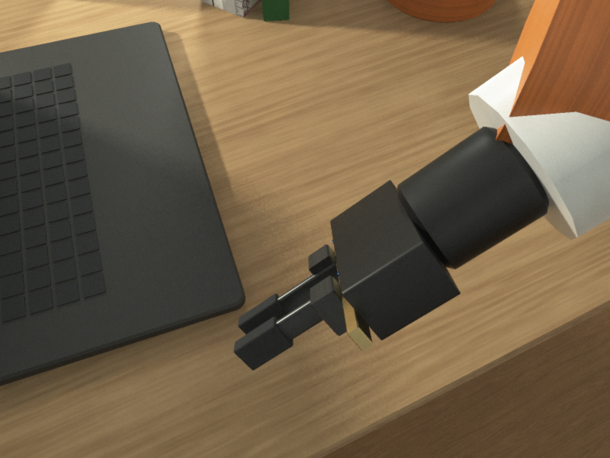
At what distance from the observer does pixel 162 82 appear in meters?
0.481

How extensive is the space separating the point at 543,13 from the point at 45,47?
19.01 inches

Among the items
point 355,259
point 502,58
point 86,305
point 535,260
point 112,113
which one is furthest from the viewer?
point 502,58

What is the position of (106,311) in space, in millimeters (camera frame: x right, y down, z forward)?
(-145, 60, 358)

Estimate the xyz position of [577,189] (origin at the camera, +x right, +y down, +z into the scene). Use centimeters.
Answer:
(10.7, -1.5, 19.3)

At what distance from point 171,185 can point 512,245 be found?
11.38 inches

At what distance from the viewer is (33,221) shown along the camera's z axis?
1.298 ft

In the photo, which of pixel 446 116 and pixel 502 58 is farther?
pixel 502 58

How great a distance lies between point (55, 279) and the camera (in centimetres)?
37.0

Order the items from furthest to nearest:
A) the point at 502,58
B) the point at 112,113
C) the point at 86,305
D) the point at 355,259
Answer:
the point at 502,58
the point at 112,113
the point at 86,305
the point at 355,259

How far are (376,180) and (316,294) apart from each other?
221mm

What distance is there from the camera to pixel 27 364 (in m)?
0.338

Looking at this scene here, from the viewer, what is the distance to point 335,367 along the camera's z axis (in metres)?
0.351

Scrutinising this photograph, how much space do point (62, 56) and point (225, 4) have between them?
182 millimetres

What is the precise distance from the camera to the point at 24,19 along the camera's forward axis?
54.7 centimetres

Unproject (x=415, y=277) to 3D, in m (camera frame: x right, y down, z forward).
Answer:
(0.047, 0.021, 0.210)

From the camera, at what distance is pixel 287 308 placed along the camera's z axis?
0.896 feet

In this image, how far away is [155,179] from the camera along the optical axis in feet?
1.379

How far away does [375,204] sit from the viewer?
0.856 feet

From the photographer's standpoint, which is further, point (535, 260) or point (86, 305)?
point (535, 260)

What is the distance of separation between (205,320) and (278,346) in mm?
128

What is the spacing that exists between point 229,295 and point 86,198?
152 mm
